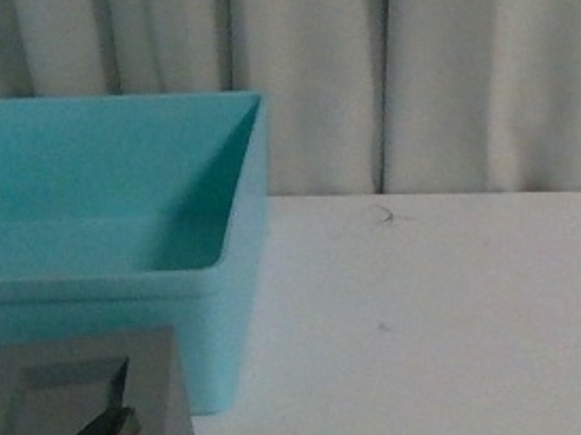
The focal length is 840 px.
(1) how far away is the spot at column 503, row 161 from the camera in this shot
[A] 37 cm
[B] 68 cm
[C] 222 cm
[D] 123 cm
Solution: [B] 68 cm
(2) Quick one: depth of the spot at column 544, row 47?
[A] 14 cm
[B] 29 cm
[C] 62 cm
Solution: [C] 62 cm
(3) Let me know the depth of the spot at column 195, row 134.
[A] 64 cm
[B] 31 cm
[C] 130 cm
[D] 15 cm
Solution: [A] 64 cm
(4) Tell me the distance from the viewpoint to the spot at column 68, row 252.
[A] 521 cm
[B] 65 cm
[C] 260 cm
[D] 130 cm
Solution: [B] 65 cm
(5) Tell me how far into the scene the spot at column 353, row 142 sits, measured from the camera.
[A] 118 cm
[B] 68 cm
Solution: [B] 68 cm
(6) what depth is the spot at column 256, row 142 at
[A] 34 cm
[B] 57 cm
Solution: [B] 57 cm
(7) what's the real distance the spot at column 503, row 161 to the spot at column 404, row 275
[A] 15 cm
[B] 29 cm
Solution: [A] 15 cm
